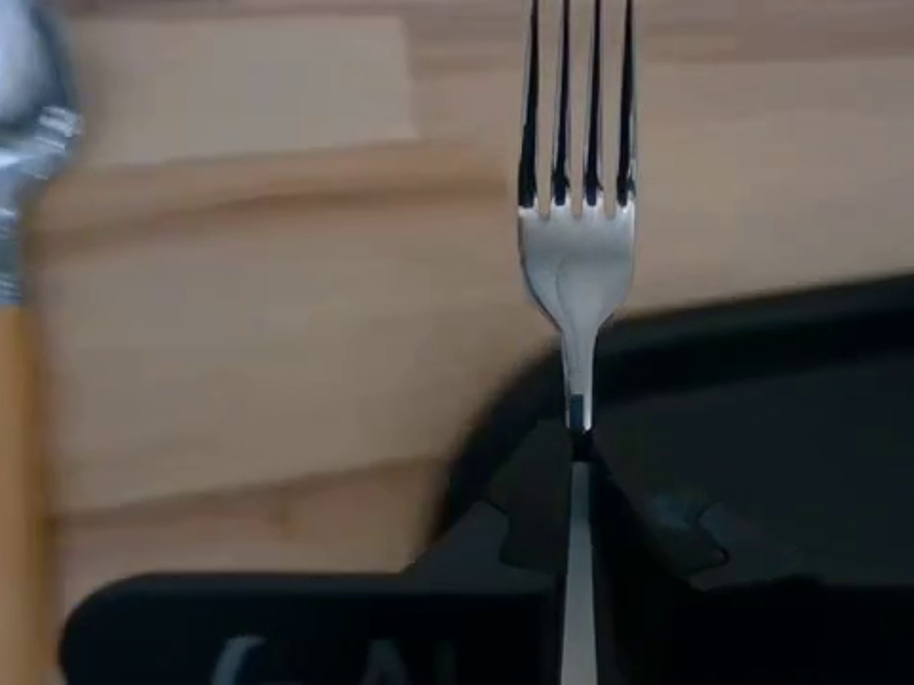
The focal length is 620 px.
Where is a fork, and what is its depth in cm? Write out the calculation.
Location: (574, 244)
Endpoints: (518, 230), (633, 230)
Apparent size = 633 - 518 = 115 px
Actual size ≈ 2.0 cm
Depth = focal length × actual size / apparent size = 620 × 2.0 / 115 = 10.8 cm
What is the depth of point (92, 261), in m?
0.159
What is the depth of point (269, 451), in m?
0.159
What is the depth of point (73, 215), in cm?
16.0
